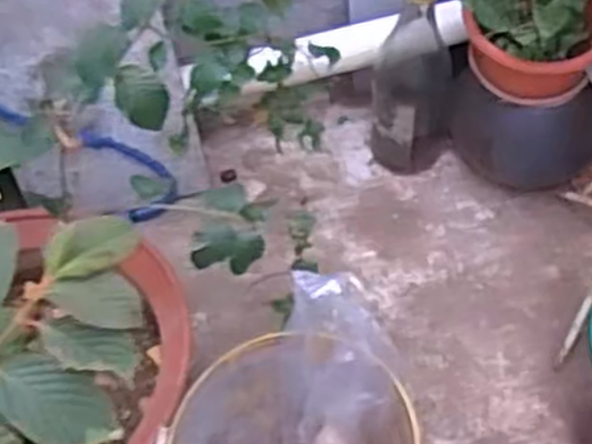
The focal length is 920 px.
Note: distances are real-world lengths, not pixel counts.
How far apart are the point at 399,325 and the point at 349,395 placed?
32.3cm

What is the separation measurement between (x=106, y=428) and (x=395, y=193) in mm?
1008

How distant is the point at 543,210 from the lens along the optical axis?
59.89 inches

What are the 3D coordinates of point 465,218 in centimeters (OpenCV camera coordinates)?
(28.7, -0.5, 153.2)

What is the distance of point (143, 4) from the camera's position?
910 mm

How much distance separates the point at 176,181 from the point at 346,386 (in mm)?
581

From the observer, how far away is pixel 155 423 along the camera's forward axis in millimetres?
1097

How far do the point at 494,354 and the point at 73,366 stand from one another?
0.926 metres

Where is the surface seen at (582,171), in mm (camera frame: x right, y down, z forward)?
(490, -86, 1528)

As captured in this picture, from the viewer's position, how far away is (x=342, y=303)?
1044 millimetres

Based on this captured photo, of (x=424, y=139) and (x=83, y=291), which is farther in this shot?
(x=424, y=139)

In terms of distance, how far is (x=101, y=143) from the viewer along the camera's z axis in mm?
1518

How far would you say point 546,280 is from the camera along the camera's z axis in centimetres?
143.9

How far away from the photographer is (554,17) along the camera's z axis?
1140 mm

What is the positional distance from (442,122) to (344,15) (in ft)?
0.846

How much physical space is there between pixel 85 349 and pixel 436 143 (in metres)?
1.039

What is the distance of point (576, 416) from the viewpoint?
1.345 meters

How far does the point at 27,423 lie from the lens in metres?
0.603

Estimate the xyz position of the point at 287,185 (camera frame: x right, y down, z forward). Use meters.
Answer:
(-0.013, -0.064, 1.611)
